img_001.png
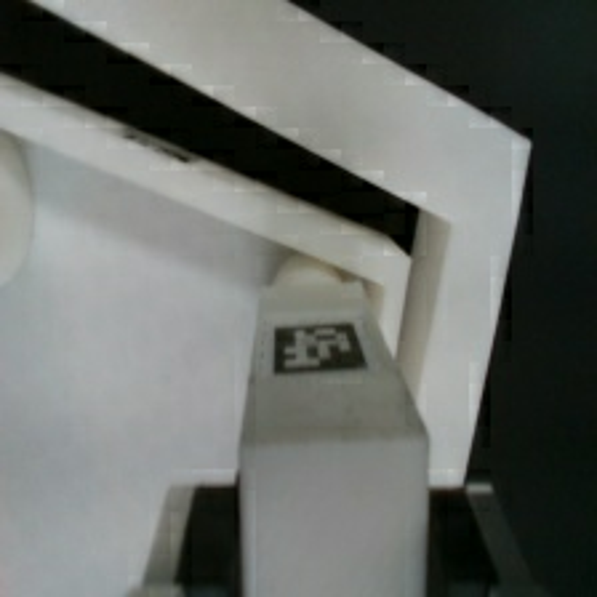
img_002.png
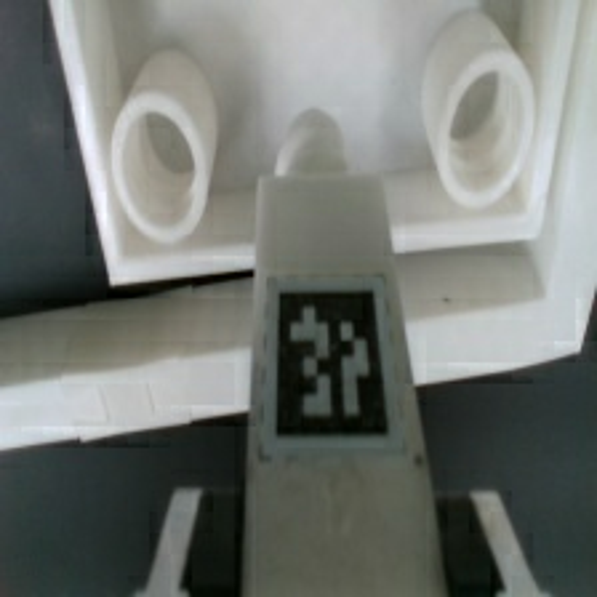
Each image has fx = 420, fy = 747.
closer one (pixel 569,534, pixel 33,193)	pixel 33,193
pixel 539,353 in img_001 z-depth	17 centimeters
